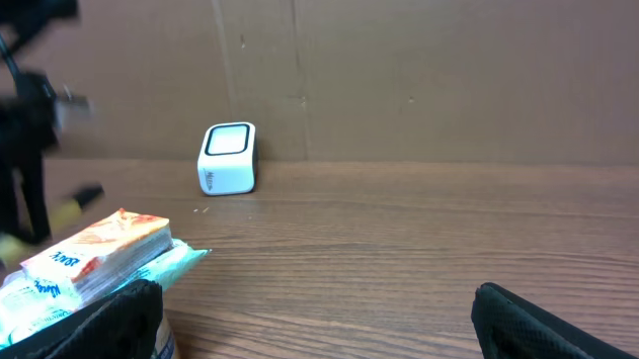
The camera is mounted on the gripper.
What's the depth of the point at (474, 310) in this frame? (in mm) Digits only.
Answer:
95
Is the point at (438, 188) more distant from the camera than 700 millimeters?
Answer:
No.
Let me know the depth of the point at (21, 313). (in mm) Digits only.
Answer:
181
